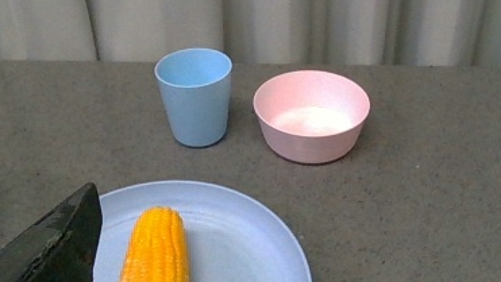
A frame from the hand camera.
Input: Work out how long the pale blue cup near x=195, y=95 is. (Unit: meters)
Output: approx. 0.106 meters
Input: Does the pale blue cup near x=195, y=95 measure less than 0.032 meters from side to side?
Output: nope
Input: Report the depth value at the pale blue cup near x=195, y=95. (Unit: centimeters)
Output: approx. 51.8 centimeters
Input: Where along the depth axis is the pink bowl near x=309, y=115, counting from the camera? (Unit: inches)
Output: approx. 24.0 inches
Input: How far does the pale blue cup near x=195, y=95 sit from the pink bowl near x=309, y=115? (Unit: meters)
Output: approx. 0.150 meters
